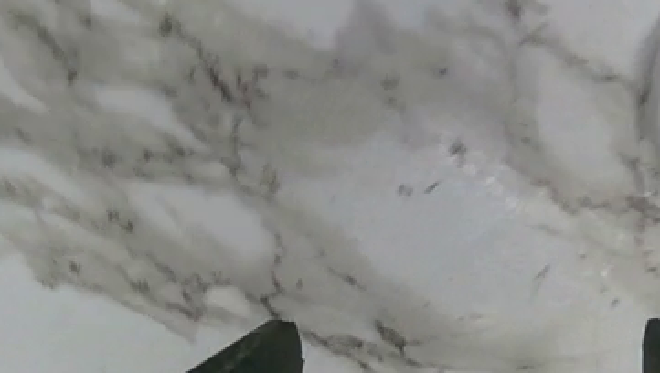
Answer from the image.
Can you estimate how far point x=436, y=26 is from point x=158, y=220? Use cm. 9.7
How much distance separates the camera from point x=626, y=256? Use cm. 24.8
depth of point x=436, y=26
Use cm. 21.7
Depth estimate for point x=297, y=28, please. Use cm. 21.9
